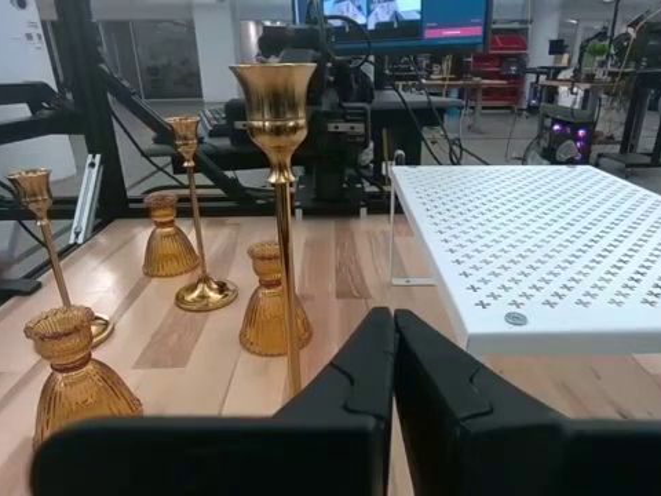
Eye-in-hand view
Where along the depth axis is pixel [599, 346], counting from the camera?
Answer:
approx. 18.6 cm
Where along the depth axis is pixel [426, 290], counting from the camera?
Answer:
approx. 50.6 cm
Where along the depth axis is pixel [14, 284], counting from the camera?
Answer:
approx. 52.4 cm
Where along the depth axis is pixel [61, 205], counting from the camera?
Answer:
approx. 76.5 cm
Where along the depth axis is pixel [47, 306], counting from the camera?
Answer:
approx. 49.0 cm
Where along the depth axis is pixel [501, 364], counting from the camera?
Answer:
approx. 38.1 cm
